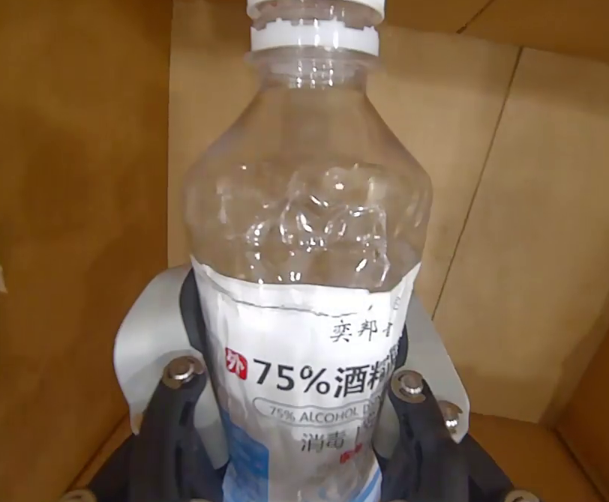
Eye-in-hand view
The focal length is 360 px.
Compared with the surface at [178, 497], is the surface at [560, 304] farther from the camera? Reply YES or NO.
YES.
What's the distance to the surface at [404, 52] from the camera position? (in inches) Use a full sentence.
From where the picture was taken, the surface at [404, 52] is about 8.4 inches away.
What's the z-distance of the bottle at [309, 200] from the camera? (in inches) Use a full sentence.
In camera coordinates, the bottle at [309, 200] has a depth of 3.1 inches.
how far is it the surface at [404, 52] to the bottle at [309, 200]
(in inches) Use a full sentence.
The surface at [404, 52] and the bottle at [309, 200] sit about 7.0 inches from each other.
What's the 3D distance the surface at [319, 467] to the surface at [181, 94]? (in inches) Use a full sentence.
The straight-line distance between the surface at [319, 467] and the surface at [181, 94] is 8.4 inches.
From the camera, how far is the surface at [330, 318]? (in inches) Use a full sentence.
Measured from the camera, the surface at [330, 318] is 3.2 inches away.
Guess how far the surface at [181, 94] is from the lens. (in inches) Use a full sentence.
From where the picture was taken, the surface at [181, 94] is about 8.7 inches away.
